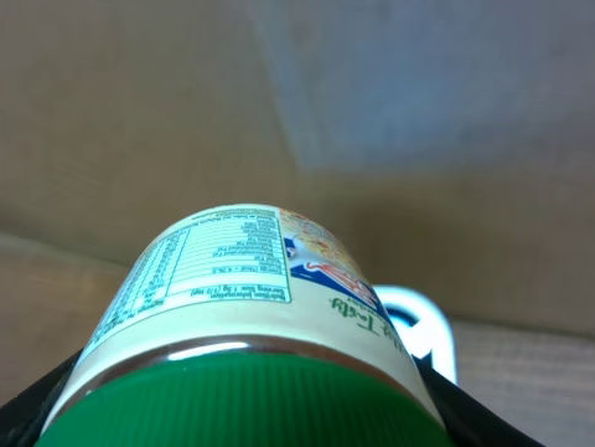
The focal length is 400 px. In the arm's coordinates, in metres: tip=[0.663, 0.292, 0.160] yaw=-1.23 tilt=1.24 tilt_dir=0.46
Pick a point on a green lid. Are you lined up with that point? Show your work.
Green lid: at (246, 399)
Going straight down, the gripper lands at: (251, 369)
Error right in the image ≈ 0.012 m
Error up in the image ≈ -0.022 m
Image right, in the arm's axes = (cos(yaw), sin(yaw)) = (cos(-1.23), sin(-1.23)) = (0.334, -0.942)
Image up, in the arm's axes = (-sin(yaw), cos(yaw)) = (0.942, 0.334)
Move = error right * image right + error up * image up = 0.012 * (0.334, -0.942) + (-0.022) * (0.942, 0.334) = (-0.017, -0.019) m
Goal = tip + move = (0.663, 0.292) + (-0.017, -0.019) = (0.646, 0.273) m
Distance to move = sqrt((-0.017)^2 + (-0.019)^2) = 0.025 m
Lined up (within 0.02 m)? 0.025 >= 0.02, so no
